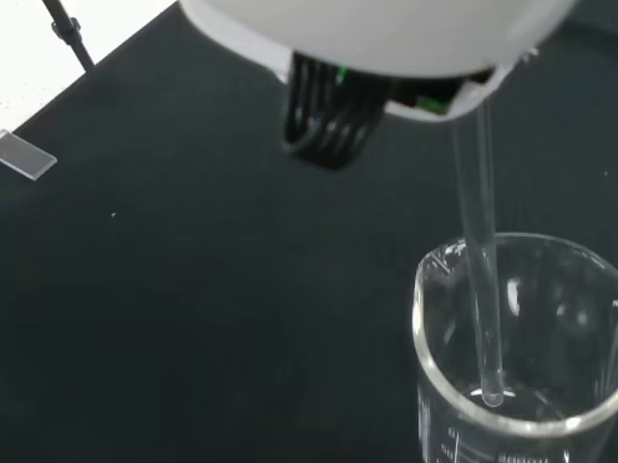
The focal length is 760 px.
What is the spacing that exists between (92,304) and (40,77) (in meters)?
1.382

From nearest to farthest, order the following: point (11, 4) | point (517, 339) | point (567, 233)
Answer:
point (517, 339), point (567, 233), point (11, 4)

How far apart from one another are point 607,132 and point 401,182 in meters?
0.111

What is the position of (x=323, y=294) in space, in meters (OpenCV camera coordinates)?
(0.007, 0.030, 0.357)

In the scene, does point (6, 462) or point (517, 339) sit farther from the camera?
point (6, 462)

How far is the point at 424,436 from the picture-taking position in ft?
0.868

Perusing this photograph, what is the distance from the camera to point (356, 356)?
0.334m

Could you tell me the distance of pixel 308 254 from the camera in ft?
1.224

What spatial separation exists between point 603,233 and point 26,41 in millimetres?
1609

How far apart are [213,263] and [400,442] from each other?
0.428 feet

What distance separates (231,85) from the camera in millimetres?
461

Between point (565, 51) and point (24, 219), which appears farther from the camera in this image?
point (565, 51)

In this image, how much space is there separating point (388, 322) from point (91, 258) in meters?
0.155

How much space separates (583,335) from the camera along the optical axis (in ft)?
0.805

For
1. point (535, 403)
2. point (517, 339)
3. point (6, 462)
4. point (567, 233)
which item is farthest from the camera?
point (567, 233)

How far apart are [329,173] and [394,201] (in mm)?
41

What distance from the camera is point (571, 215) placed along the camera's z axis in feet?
1.202

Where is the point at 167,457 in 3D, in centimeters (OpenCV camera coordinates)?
(-5.8, 9.4, 31.7)

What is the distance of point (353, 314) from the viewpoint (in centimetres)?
34.8

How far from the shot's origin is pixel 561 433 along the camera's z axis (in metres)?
0.201

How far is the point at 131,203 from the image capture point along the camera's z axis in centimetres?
41.0

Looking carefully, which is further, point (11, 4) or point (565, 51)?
point (11, 4)

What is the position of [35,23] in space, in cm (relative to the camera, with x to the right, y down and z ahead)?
(-61.0, -46.7, 175.6)
